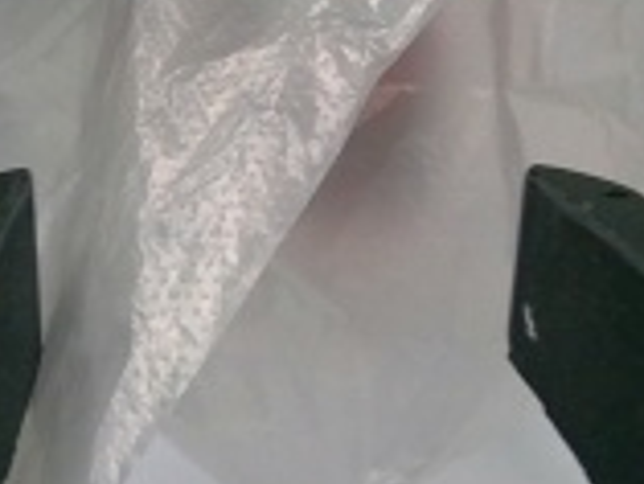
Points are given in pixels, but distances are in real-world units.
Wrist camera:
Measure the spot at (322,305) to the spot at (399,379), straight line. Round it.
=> The distance separating the spot at (322,305) and the spot at (399,379) is roughly 3 cm.
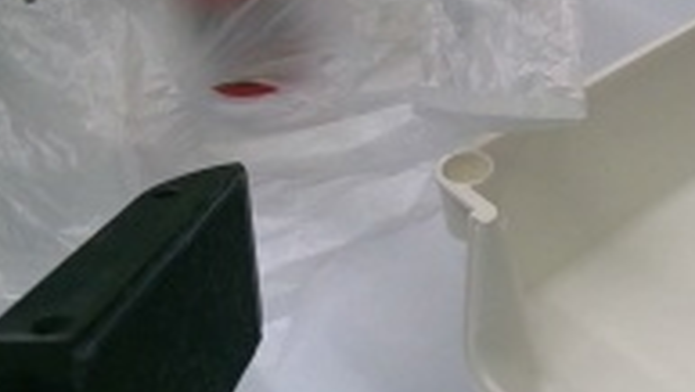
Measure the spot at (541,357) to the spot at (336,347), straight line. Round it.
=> The distance separating the spot at (541,357) and the spot at (336,347) is roughly 8 cm.
